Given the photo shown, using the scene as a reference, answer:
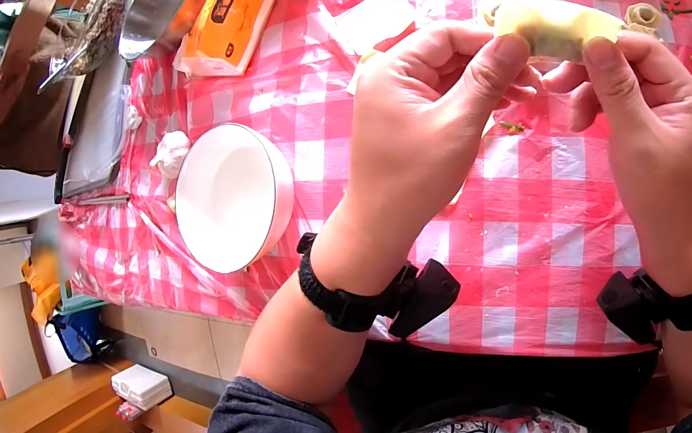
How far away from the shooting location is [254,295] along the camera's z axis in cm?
36.5

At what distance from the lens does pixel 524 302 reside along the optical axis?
264 millimetres

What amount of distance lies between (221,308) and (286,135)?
210 millimetres

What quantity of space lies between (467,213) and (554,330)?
0.134m

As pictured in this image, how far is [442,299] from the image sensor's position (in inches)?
8.84

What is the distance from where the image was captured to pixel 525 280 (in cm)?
26.3

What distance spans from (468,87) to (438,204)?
62 mm

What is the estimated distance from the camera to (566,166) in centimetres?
24.4

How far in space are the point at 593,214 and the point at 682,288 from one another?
108 millimetres

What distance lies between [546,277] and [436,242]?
0.333ft

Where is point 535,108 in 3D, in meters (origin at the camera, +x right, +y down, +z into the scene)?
(0.151, -0.096, 0.250)

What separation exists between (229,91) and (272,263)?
0.648 ft

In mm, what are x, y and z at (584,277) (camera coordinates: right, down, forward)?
(201, 51, 241)

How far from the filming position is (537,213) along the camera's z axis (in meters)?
0.257

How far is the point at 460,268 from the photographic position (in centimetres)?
28.4

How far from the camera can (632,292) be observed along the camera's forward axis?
0.170 metres

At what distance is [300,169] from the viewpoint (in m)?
0.333

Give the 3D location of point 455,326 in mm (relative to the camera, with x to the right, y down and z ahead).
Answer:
(96, 98, 287)
